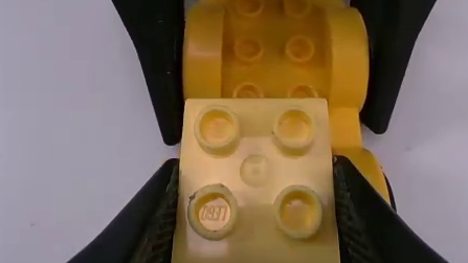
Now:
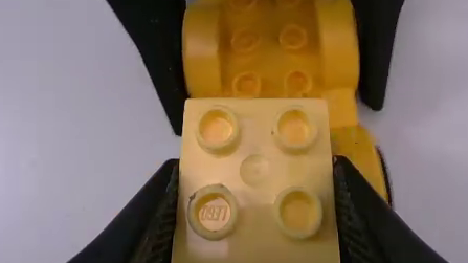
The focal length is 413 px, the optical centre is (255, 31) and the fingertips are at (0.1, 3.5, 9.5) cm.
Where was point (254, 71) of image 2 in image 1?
[257, 82]
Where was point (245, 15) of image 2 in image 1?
[250, 21]
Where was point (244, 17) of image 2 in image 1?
[249, 23]
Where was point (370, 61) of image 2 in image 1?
[379, 80]
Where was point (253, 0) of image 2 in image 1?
[260, 6]
